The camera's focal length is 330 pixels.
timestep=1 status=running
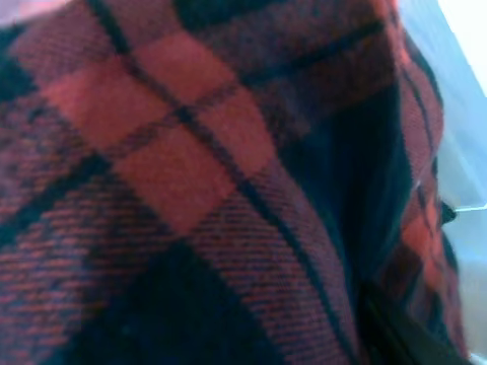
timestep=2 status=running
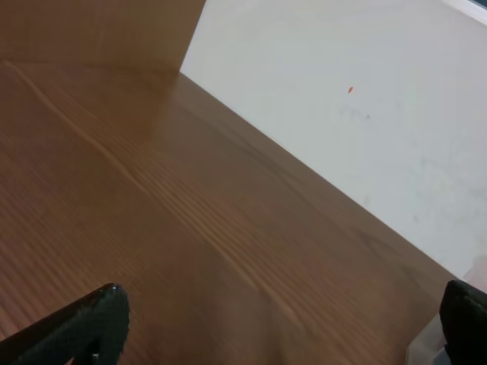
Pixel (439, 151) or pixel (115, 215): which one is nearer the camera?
pixel (115, 215)

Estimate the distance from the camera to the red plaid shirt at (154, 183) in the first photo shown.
0.060 m

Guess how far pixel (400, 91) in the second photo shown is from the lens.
0.526 m

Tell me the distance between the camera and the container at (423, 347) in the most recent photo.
0.327 m

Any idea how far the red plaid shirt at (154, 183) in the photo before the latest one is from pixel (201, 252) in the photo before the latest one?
0.015 m

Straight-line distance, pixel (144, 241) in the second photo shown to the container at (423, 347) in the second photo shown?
0.307 m

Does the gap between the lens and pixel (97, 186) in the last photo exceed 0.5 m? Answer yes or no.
no

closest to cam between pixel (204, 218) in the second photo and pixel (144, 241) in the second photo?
pixel (144, 241) in the second photo

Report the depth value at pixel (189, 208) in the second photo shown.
0.395 m

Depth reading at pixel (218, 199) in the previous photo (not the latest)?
0.062 m

